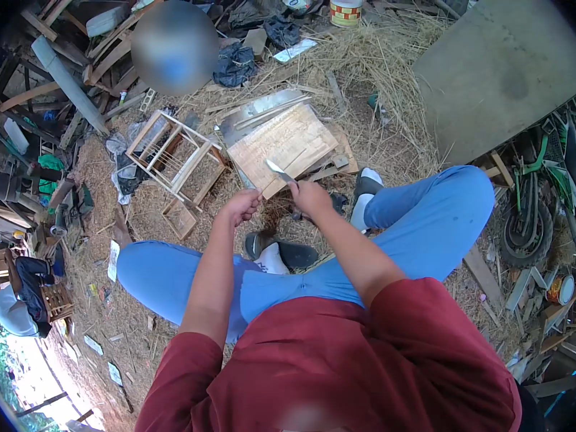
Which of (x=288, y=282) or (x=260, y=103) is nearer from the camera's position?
(x=288, y=282)

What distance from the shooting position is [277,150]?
62.8 centimetres

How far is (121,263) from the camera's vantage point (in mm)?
404

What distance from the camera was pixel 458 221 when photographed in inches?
12.63

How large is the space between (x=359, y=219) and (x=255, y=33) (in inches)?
42.12

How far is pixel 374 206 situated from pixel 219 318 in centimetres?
55.1

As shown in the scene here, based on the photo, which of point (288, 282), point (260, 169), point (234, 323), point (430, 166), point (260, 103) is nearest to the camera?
point (234, 323)

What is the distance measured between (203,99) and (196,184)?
447 millimetres

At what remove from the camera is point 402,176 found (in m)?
0.820

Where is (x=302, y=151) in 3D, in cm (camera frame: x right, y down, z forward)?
(4.3, -19.1, 63.7)

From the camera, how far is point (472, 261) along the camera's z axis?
74.3 centimetres

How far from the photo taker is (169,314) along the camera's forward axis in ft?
1.332

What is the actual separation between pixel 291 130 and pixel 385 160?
44.4 cm

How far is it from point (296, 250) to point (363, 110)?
68.3cm

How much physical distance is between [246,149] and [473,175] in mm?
587

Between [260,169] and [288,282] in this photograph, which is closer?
[288,282]

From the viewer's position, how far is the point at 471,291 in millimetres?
745

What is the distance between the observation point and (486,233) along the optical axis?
0.752m

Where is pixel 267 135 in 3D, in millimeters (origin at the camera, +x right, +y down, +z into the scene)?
(-63, -241, 629)

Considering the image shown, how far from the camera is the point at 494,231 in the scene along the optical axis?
74.4cm

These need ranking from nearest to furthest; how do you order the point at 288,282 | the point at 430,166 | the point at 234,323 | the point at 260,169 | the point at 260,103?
1. the point at 234,323
2. the point at 288,282
3. the point at 260,169
4. the point at 260,103
5. the point at 430,166

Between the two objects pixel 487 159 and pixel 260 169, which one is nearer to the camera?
pixel 260 169

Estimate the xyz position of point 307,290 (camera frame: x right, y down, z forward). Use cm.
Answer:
(4.0, 15.0, 42.8)
